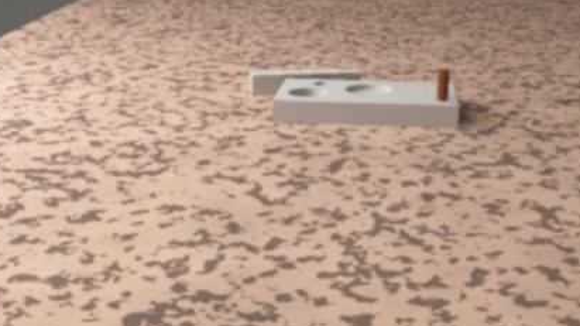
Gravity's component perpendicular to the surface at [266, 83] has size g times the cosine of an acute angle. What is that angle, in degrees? 90
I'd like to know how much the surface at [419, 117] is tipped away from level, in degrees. 90
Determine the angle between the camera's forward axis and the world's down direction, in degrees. 72
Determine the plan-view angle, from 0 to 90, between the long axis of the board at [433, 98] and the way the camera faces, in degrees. 83
